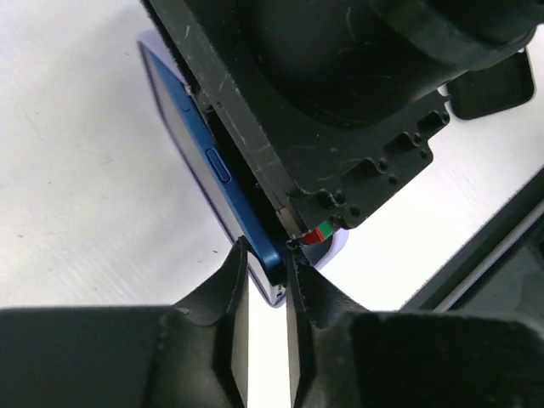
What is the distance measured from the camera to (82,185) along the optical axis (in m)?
0.214

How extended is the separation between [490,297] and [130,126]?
0.994 feet

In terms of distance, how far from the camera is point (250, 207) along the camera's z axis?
114 mm

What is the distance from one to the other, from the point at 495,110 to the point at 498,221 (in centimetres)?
9.0

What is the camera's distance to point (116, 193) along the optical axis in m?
0.218

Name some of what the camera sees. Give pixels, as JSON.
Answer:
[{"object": "blue phone", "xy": [197, 143]}]

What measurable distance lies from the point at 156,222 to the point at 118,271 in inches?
1.60

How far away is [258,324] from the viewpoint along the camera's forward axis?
236 mm

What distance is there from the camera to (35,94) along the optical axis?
209 mm

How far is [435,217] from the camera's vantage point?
0.862 feet

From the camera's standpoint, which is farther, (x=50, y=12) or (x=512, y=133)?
(x=512, y=133)

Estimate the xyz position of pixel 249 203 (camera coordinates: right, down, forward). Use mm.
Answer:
(-9, -2, 115)

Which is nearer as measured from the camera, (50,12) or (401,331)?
(401,331)

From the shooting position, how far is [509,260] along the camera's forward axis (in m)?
0.272

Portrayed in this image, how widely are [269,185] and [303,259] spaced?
0.127 ft

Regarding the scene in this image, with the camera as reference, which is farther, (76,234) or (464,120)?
(464,120)

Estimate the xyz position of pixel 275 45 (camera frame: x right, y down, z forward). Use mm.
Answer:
(0, -35, 72)

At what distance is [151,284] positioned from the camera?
0.732 feet
